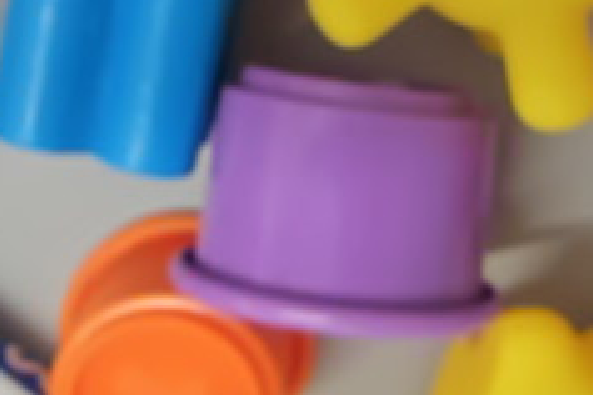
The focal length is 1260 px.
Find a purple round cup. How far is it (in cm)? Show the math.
Pixel: (351, 188)
Edges: (211, 189), (487, 224)
Span in the image = √((487 − 211)² + (224 − 189)²) = 278 px
Real span ≈ 4.6 cm
Distance from the camera = focal length × real span / span in the image = 1260 × 4.6 / 278 = 20.8 cm
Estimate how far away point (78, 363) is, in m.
0.221
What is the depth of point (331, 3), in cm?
19.6
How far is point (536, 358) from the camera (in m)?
0.224
